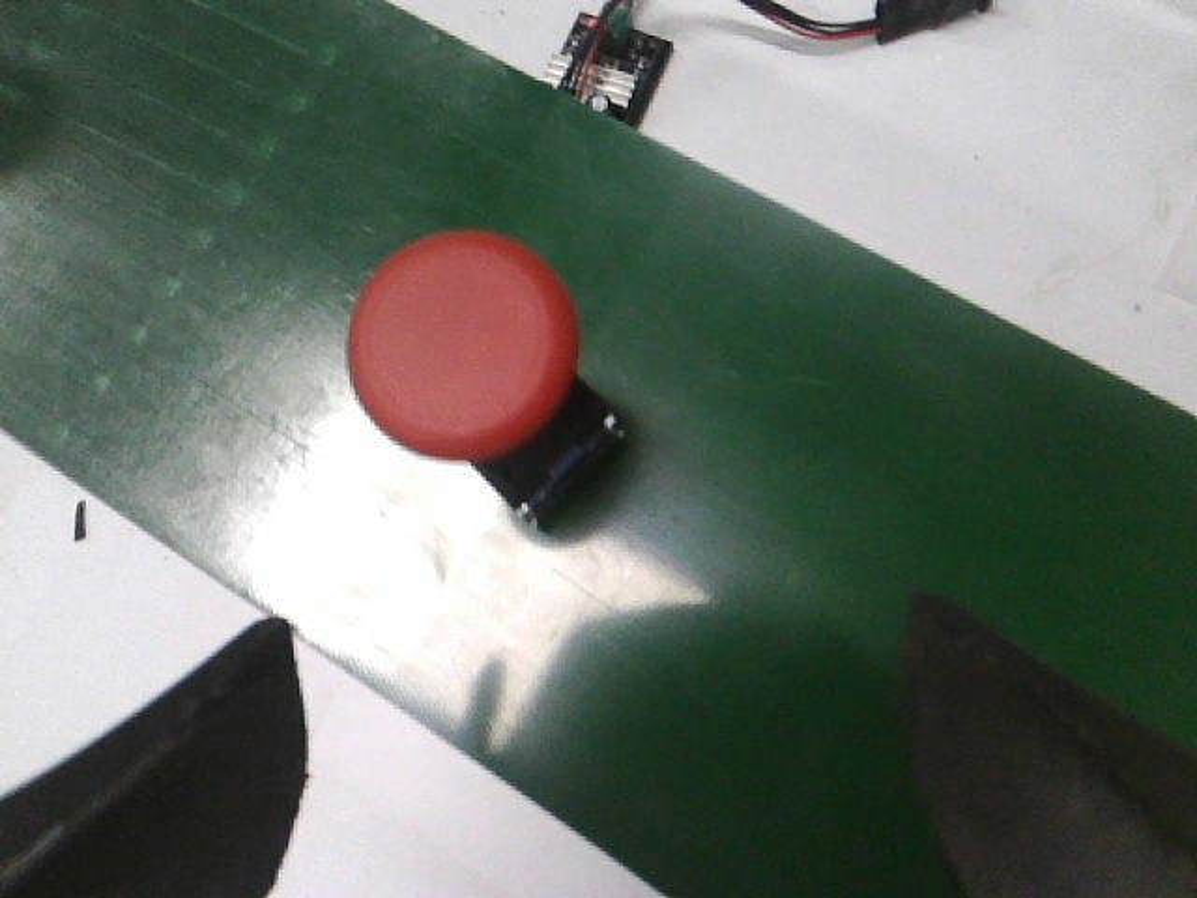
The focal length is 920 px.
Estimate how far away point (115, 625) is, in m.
0.291
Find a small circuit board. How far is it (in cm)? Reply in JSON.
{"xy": [608, 66], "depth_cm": 30.3}
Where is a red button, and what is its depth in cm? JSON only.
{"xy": [462, 328], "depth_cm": 14.1}
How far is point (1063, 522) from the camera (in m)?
0.204
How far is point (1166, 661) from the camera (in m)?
0.196
